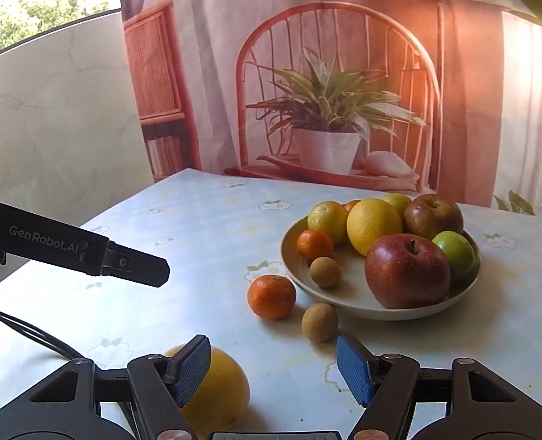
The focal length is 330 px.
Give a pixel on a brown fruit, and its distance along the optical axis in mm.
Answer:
[319, 322], 229 mm

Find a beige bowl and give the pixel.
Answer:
(334, 296)

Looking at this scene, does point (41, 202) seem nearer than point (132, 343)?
No

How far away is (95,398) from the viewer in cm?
6.4

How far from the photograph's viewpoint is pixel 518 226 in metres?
0.36

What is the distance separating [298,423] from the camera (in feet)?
0.58

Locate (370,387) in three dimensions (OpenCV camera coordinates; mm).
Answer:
(29, 47, 83)

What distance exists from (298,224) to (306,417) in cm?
21.3

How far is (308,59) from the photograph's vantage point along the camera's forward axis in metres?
0.57

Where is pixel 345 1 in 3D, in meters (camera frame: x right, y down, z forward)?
(0.124, -0.384, 0.479)

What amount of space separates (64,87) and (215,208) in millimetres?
786

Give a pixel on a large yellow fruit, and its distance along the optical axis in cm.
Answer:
(224, 390), 15.9 cm

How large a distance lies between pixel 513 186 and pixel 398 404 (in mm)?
593

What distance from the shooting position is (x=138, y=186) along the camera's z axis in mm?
1077

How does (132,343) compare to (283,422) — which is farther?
(132,343)

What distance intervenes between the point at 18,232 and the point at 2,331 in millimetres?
285

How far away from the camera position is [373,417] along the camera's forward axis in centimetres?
6.0

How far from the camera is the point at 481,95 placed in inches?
17.65

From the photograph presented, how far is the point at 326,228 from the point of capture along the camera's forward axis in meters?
0.33
